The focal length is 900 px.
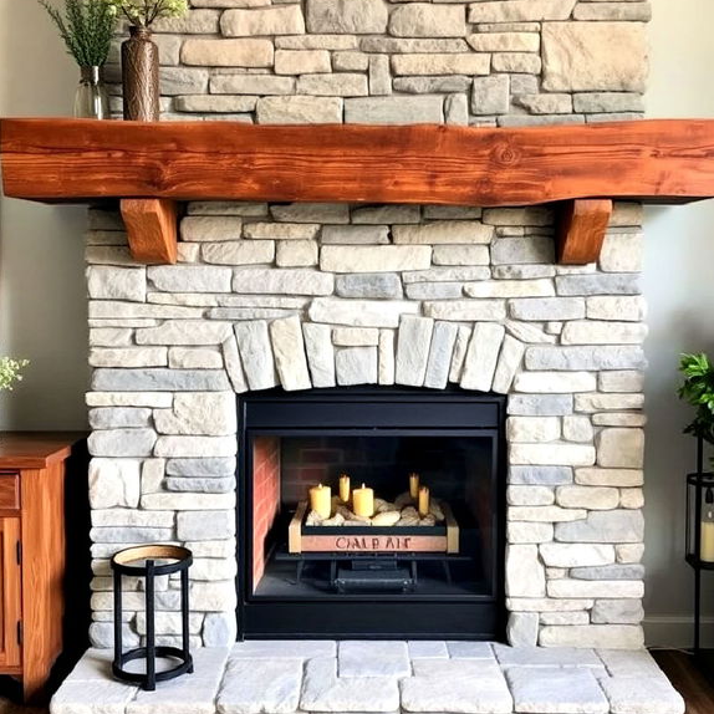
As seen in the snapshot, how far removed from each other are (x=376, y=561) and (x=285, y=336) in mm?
807

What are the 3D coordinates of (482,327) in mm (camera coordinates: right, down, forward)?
(379, -89, 2714)

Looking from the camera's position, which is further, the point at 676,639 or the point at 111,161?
the point at 676,639

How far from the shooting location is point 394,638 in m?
2.85

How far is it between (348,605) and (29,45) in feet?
6.93

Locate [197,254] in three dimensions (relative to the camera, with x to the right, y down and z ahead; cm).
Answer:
(-49, -31, 273)

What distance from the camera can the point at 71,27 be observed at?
108 inches

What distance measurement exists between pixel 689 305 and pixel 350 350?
116 cm

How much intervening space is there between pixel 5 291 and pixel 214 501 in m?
1.05

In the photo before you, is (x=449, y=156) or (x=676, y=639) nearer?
(x=449, y=156)

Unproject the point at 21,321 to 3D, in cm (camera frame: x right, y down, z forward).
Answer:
(-115, -12, 307)

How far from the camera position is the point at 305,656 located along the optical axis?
2711 mm

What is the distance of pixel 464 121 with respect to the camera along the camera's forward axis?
269 centimetres

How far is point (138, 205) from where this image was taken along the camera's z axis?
98.7 inches

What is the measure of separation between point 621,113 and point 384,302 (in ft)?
2.96

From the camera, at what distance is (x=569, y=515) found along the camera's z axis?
9.09ft

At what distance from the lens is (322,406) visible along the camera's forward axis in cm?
279

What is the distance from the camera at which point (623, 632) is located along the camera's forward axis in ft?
9.12

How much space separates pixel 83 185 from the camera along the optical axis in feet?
8.10

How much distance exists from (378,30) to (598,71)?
670 millimetres

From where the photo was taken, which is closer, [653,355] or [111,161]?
[111,161]
